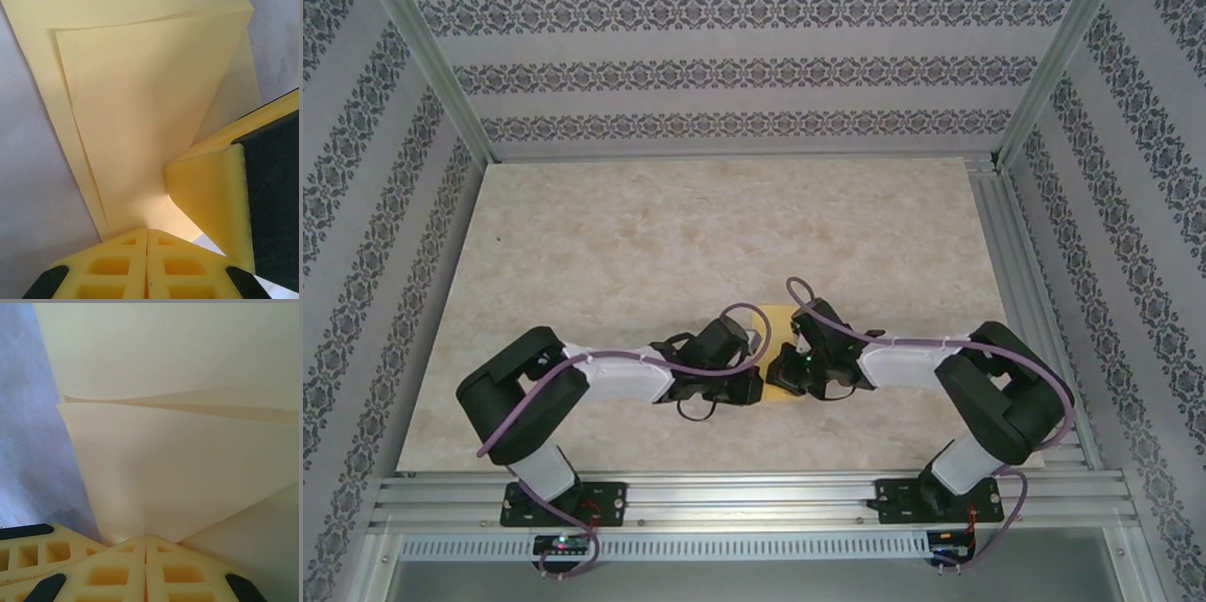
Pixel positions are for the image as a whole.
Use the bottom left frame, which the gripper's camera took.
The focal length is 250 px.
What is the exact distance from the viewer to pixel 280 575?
2.44 inches

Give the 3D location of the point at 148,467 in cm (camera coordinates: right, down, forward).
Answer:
(-0.1, 0.5, 7.9)

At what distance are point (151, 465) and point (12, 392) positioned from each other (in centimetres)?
8.7

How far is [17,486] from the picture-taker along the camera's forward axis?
0.545ft

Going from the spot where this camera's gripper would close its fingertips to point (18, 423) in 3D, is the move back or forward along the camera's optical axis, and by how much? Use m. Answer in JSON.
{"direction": "forward", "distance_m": 0.035}

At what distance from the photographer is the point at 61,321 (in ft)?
0.257

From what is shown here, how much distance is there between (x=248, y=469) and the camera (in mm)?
58

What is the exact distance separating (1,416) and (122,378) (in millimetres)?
104

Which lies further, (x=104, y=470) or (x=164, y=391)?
(x=104, y=470)

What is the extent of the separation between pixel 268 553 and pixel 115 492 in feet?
0.181

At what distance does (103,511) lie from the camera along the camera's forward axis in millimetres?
104

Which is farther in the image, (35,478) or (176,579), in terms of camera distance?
(35,478)

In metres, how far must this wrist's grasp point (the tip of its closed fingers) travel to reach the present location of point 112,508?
0.021

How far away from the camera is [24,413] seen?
4.70 inches

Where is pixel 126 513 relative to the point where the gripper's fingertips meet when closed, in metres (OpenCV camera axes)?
(-0.008, -0.013, 0.001)

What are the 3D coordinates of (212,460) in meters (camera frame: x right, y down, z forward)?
(0.016, 0.002, 0.064)

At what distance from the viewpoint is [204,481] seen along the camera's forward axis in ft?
0.222

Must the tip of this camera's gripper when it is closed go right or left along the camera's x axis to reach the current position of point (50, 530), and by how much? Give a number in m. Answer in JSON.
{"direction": "left", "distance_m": 0.044}

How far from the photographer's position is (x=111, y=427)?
8.2 cm

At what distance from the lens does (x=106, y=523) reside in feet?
0.346

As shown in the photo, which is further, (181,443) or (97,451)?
(97,451)

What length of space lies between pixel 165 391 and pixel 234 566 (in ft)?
0.175

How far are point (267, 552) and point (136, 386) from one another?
56mm

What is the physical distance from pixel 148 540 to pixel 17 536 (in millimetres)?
61

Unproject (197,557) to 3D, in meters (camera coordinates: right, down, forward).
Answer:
(0.014, 0.031, 0.072)

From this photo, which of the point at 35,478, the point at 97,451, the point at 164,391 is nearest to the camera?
the point at 164,391

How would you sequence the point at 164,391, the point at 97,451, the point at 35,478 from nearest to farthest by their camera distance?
the point at 164,391 < the point at 97,451 < the point at 35,478
